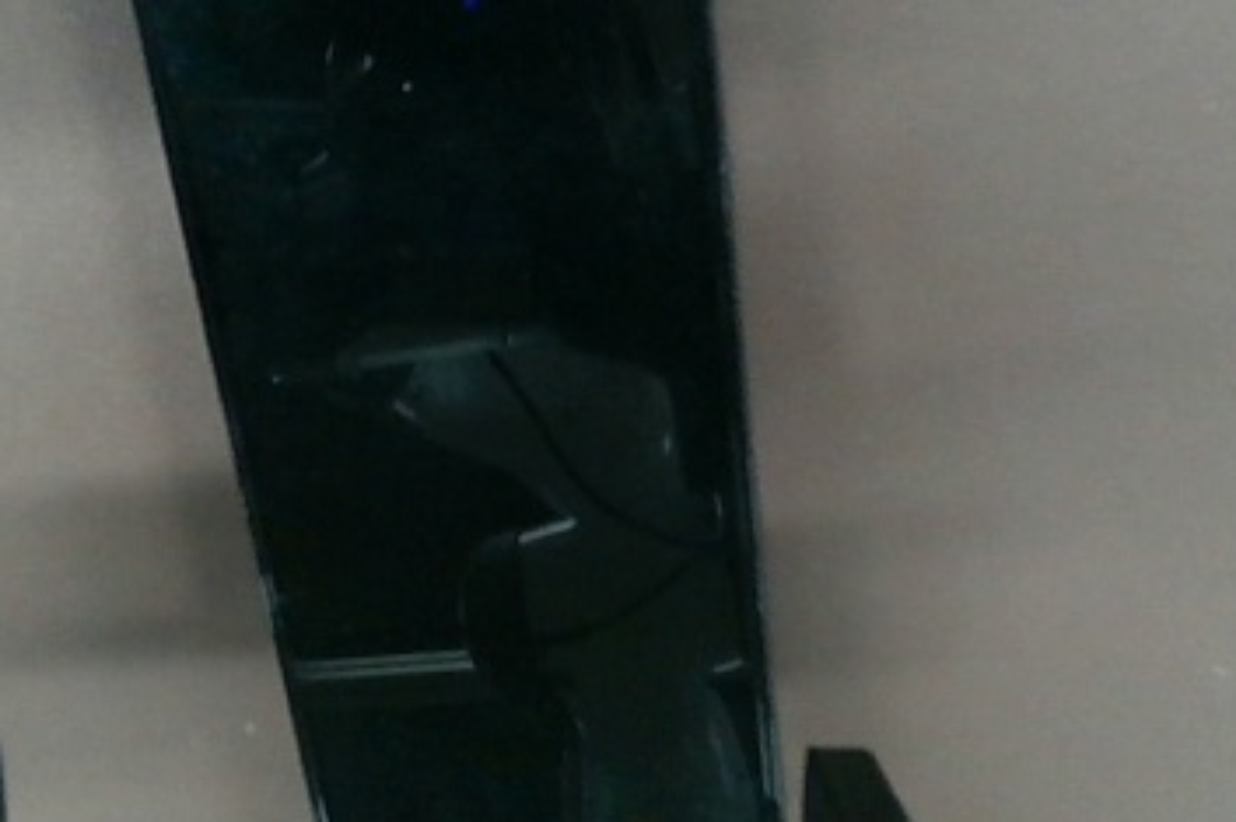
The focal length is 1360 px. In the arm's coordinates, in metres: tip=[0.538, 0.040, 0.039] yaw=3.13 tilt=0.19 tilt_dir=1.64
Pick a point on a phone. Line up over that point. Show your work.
Phone: at (446, 337)
Going straight down, the gripper lands at: (424, 637)
Offset right in the picture ~ 0.004 m
Offset up in the picture ~ 0.046 m
Picture right, in the arm's axes = (cos(yaw), sin(yaw)) = (cos(3.13), sin(3.13)) = (-1.000, 0.012)
Picture up, in the arm's axes = (-sin(yaw), cos(yaw)) = (-0.012, -1.000)
Move = offset right * picture right + offset up * picture up = 0.004 * (-1.000, 0.012) + 0.046 * (-0.012, -1.000) = (-0.005, -0.046) m
Goal = tip + move = (0.538, 0.040) + (-0.005, -0.046) = (0.533, -0.006) m
Distance to move = sqrt((-0.005)**2 + (-0.046)**2) = 0.046 m
Lined up to begin with (within 0.02 m)? 0.046 >= 0.02, so no
